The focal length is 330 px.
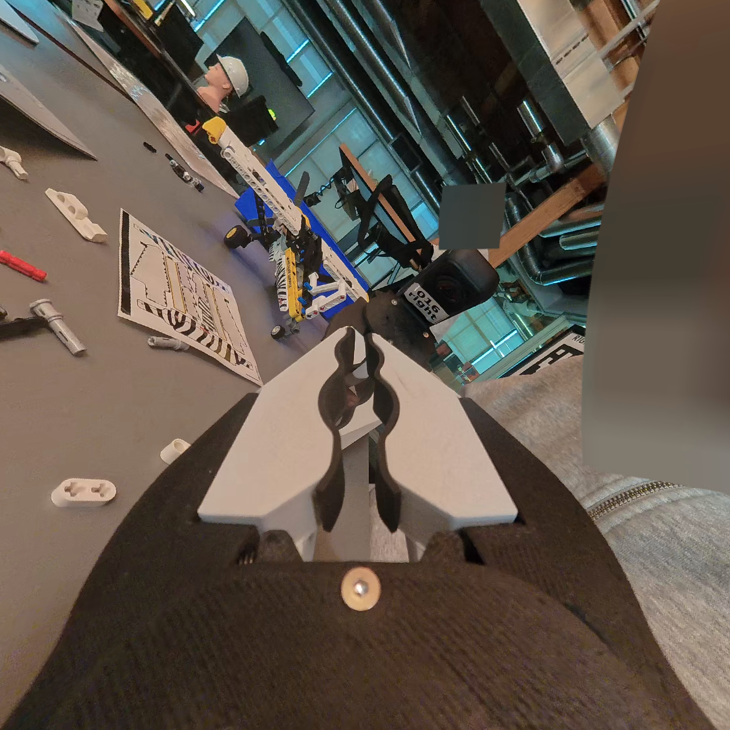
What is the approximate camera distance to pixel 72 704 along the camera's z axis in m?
0.040

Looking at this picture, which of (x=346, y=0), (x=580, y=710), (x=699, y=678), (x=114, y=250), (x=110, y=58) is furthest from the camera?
(x=346, y=0)

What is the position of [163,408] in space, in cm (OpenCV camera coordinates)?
(-9.5, 2.1, 15.6)

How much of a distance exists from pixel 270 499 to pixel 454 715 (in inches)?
1.70

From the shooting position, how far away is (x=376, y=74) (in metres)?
4.734

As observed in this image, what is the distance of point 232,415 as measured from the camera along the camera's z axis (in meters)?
0.089

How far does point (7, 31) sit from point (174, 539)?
494 mm

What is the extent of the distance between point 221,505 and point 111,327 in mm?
144

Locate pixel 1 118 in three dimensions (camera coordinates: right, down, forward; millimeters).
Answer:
(-222, -151, 202)

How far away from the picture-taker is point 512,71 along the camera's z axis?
309.0 centimetres

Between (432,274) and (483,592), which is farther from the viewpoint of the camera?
(432,274)

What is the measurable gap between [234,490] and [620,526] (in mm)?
230

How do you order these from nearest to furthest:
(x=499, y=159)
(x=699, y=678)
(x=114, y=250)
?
1. (x=699, y=678)
2. (x=114, y=250)
3. (x=499, y=159)

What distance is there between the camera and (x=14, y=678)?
0.071 m

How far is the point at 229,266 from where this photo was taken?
1.233ft

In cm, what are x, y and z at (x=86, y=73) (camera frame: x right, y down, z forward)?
(-34.8, -36.4, 41.1)

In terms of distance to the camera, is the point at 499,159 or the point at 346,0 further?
the point at 346,0

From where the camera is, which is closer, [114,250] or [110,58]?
[114,250]

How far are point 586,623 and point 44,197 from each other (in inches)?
11.24

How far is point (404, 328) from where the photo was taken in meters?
0.285

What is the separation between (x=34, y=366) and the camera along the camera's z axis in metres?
0.119

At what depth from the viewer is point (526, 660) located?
0.043 metres

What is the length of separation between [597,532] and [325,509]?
5.3 centimetres
